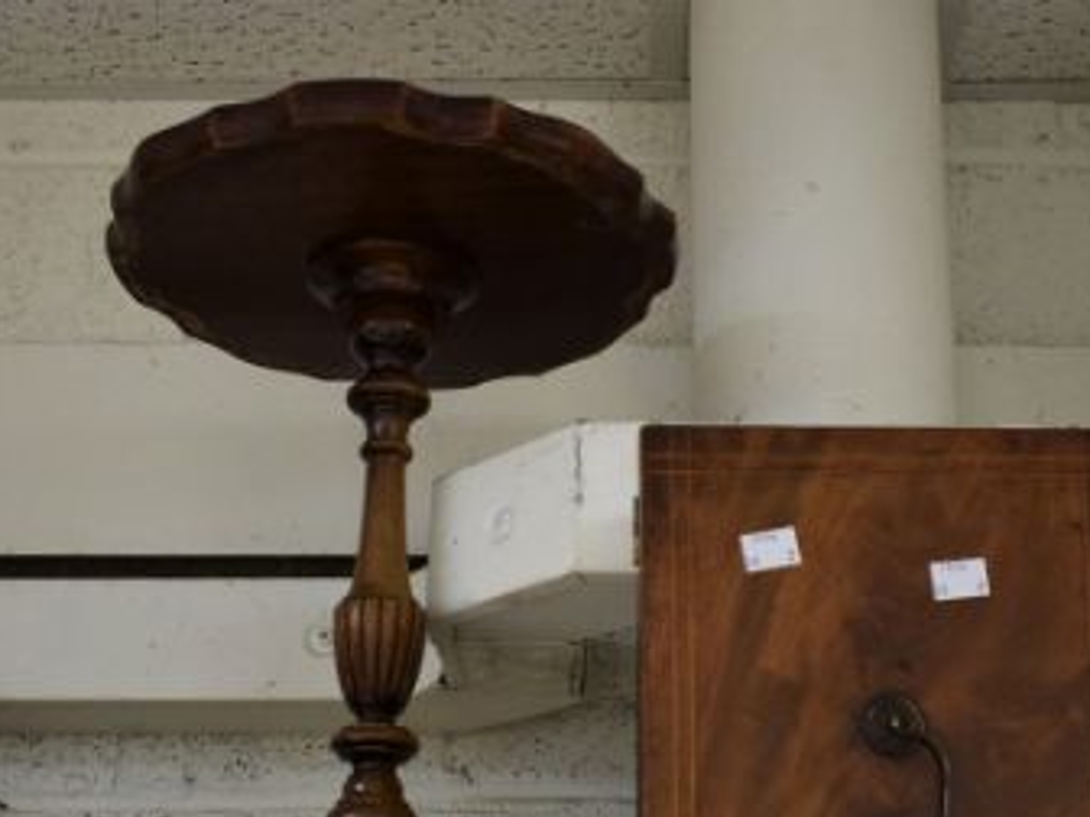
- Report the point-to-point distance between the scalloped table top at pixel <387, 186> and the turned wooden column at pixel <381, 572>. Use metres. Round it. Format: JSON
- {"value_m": 0.2}
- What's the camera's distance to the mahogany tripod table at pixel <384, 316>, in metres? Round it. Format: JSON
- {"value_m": 1.5}
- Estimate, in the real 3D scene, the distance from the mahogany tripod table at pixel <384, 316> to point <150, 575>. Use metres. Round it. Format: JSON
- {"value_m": 0.5}
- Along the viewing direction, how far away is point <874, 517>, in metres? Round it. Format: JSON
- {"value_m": 1.4}
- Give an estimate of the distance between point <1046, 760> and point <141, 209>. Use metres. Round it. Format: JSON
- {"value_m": 0.5}
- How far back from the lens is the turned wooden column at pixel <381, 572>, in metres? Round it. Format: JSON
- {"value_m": 1.5}
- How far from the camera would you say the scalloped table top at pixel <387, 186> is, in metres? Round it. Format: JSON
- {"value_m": 1.5}
